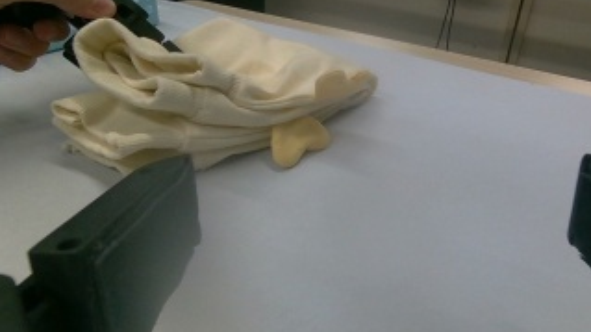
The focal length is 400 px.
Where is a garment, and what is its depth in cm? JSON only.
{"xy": [223, 95], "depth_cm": 23.3}
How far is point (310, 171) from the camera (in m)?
0.25
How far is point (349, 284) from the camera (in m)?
0.18
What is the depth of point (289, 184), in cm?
24.2
